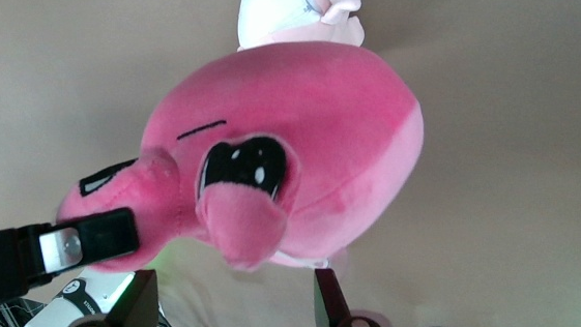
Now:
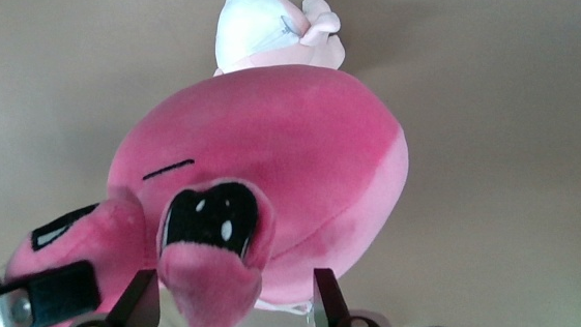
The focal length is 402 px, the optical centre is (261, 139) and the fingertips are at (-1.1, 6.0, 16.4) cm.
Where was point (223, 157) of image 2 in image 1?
[253, 118]
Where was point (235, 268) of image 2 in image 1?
[267, 206]
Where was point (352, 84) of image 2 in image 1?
[373, 59]
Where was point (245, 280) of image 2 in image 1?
[276, 218]
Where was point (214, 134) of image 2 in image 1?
[245, 97]
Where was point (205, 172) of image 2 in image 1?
[237, 131]
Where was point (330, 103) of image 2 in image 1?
[353, 74]
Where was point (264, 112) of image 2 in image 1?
[291, 79]
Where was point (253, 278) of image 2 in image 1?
[282, 217]
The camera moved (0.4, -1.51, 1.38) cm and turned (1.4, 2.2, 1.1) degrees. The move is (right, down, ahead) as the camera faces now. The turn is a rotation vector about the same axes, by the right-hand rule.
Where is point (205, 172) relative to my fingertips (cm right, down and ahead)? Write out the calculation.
Same point in image 1: (237, 131)
Lens distortion: small
With the camera's turn undone = (237, 131) rotated by (-1.4, -2.2, -1.1) degrees = (221, 141)
Parallax in y = 141 - 172 = -31 px
Pixels from centre = 141 - 139 = 2 px
Depth = (focal length * move down - pixels from centre * move ahead) / parallax = (402 * (-1.51) - 2 * 1.38) / (-31) = (-607.02 - 2.76) / (-31) = -609.78 / (-31) = 19.7 cm
Right of the camera = (x - centre x) * depth / focal length = (205 - 261) * 19.7 / 402 = -2.7 cm
Down from the camera = (y - centre y) * depth / focal length = (172 - 139) * 19.7 / 402 = 1.6 cm
From the fingertips = (right, down, depth) - fingertips = (-2.7, 1.6, 19.7) - (-1.1, 6.0, 16.4) = (-1.6, -4.4, 3.3) cm
If I closed now, would that point be between the fingertips? no
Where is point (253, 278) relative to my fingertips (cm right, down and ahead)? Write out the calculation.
Same point in image 1: (282, 217)
Lens distortion: small
With the camera's turn undone = (282, 217) rotated by (-1.4, -2.2, -1.1) degrees = (268, 227)
Parallax in y = 227 - 278 = -51 px
Pixels from centre = 227 - 139 = 88 px
Depth = (focal length * move down - pixels from centre * move ahead) / parallax = (402 * (-1.51) - 88 * 1.38) / (-51) = (-607.02 - 121.44) / (-51) = -728.46 / (-51) = 14.3 cm
Right of the camera = (x - centre x) * depth / focal length = (253 - 261) * 14.3 / 402 = -0.3 cm
Down from the camera = (y - centre y) * depth / focal length = (278 - 139) * 14.3 / 402 = 4.9 cm
From the fingertips = (right, down, depth) - fingertips = (-0.3, 4.9, 14.3) - (-1.1, 6.0, 16.4) = (0.8, -1.1, -2.1) cm
If I closed now, would that point be between the fingertips? maybe
